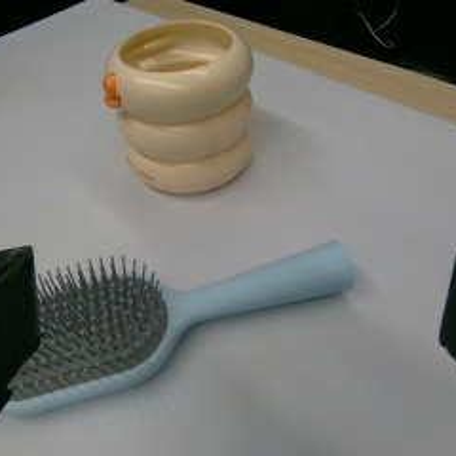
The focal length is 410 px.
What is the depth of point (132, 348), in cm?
21.9
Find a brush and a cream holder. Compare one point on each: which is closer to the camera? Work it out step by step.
Brush: pixel (114, 318), depth: about 22.8 cm
Cream holder: pixel (198, 147), depth: about 28.4 cm
Compare the depths: 22.8 < 28.4
Closer: brush
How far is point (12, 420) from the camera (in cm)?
22.3
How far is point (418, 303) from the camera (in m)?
0.245
